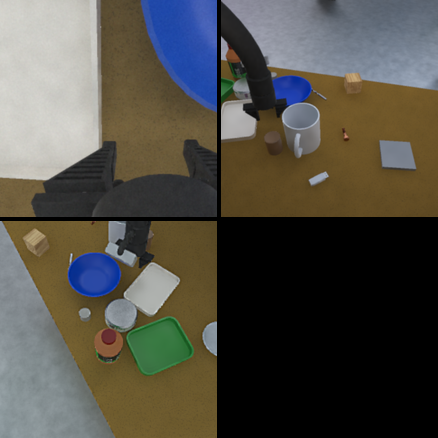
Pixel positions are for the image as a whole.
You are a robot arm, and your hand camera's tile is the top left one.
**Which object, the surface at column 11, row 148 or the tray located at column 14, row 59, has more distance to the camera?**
Probably the surface at column 11, row 148.

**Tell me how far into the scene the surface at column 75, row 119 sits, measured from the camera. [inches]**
It's 6.2 inches away.

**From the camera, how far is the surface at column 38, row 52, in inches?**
I'd say 5.5 inches.

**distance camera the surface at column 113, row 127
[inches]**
6.3 inches from the camera.

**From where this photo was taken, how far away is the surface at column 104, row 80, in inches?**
Approximately 5.7 inches.

